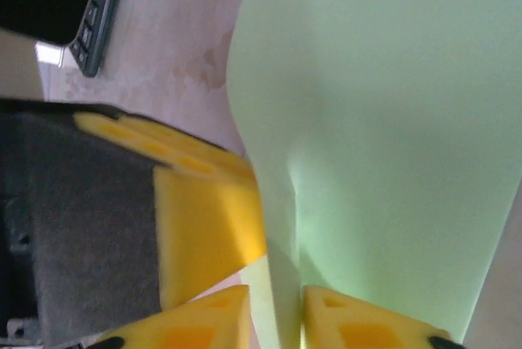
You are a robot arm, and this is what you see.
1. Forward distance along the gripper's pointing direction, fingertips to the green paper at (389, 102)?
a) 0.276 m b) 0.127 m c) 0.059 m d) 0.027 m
d) 0.027 m
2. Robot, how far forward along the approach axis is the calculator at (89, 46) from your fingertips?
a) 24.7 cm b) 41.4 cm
a) 24.7 cm
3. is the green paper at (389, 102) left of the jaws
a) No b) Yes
a) No
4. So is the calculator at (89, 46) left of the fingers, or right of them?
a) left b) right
a) left
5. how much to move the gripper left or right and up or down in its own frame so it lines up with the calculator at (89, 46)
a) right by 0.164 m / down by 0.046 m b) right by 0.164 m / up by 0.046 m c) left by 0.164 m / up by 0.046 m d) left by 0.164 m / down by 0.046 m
c) left by 0.164 m / up by 0.046 m
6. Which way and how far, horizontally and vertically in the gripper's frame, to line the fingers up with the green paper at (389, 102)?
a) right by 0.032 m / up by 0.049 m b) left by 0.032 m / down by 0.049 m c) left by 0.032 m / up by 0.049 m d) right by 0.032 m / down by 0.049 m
a) right by 0.032 m / up by 0.049 m
